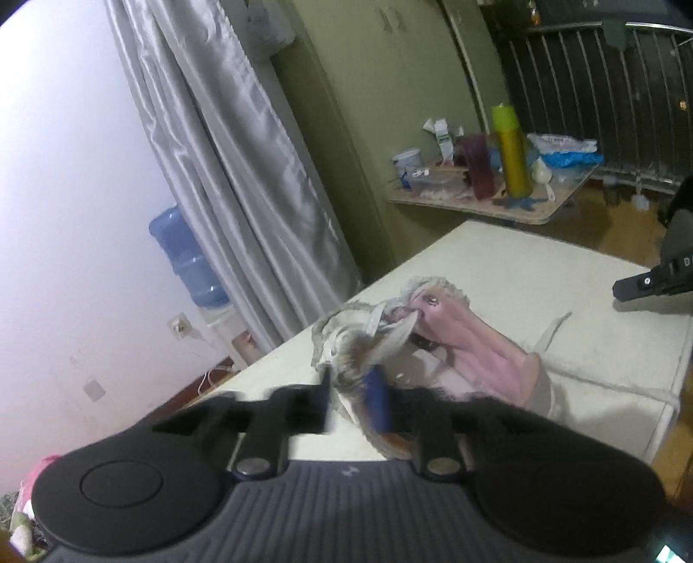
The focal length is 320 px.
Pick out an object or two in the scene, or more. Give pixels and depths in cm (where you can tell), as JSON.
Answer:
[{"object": "white table", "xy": [520, 269], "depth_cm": 36.2}, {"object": "blue water jug", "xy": [186, 256]}, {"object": "grey curtain", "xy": [225, 152]}, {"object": "yellow-green bottle", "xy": [511, 152], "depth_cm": 64.9}, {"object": "cluttered side table", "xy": [498, 204], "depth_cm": 72.1}]

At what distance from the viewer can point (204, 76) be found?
0.535 metres

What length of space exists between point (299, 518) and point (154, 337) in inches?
54.51

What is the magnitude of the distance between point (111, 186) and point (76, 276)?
37.6 centimetres

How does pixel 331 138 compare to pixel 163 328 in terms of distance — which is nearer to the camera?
pixel 331 138

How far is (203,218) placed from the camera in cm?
85.9

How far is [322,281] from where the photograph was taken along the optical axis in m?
0.834

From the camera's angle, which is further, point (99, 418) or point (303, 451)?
point (99, 418)

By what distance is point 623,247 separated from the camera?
1.059m

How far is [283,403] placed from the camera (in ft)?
0.289

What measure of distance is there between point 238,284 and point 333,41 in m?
0.844

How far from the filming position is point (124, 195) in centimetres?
93.7

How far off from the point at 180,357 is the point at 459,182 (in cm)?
126.8

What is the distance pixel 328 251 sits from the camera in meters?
0.794

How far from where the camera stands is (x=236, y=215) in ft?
2.745

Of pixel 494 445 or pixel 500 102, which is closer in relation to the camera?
pixel 494 445

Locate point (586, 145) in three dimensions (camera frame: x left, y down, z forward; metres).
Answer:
(-0.835, -0.534, 0.810)

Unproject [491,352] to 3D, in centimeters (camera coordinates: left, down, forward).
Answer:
(-8.3, 3.2, 17.4)
